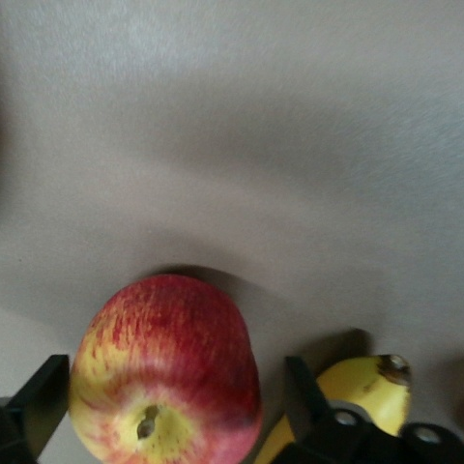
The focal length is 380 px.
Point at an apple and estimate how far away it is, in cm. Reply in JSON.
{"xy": [168, 371], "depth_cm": 11.9}
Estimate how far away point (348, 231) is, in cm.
15.9
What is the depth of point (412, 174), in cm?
14.8
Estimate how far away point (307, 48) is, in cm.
13.4
